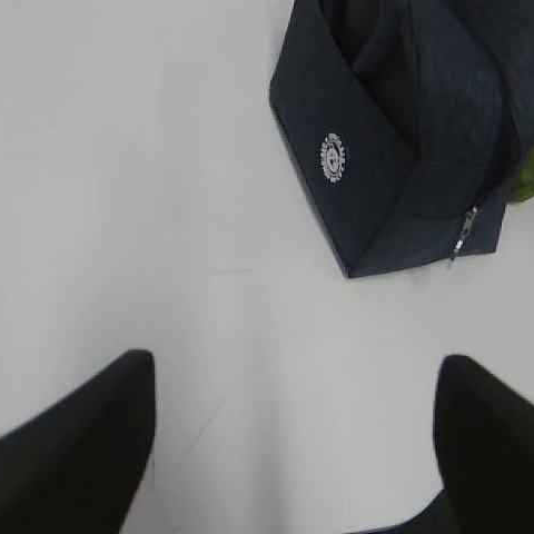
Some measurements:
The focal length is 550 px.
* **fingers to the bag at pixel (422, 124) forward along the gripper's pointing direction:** 4 inches
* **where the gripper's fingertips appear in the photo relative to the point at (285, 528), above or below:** above
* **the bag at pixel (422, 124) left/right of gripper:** right
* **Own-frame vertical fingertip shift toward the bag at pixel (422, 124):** up
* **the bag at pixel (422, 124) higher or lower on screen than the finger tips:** higher
